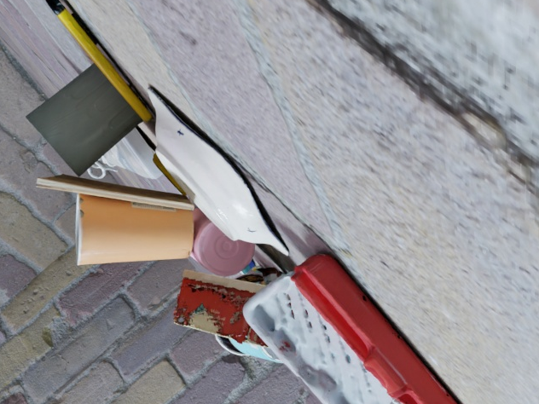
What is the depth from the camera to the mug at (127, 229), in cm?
85.8
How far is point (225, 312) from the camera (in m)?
0.795
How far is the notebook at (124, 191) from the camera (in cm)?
84.7
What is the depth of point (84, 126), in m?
0.834
